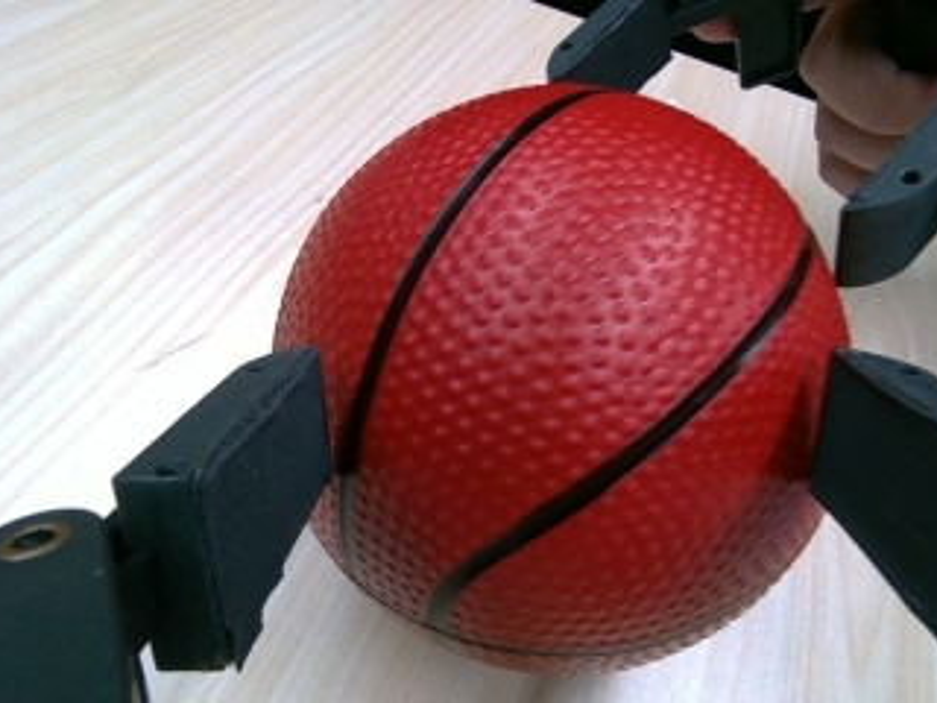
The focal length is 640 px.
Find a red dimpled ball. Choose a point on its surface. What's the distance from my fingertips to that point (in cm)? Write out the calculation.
Where the fingertips would meet: at (572, 394), depth ≈ 11.4 cm
Red dimpled ball: at (563, 303), depth ≈ 8.5 cm
Ahead = object depth - fingertip depth = 8.5 - 11.4 = -2.9 cm
Right of the fingertips ≈ -0.4 cm
Down from the fingertips ≈ -1.4 cm
Total distance = √(ahead² + right² + down²) = √((-2.9)² + (-0.4)² + (-1.4)²) = 3.2 cm
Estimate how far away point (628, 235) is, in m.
0.088
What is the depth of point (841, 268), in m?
0.122
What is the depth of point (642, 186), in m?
0.091
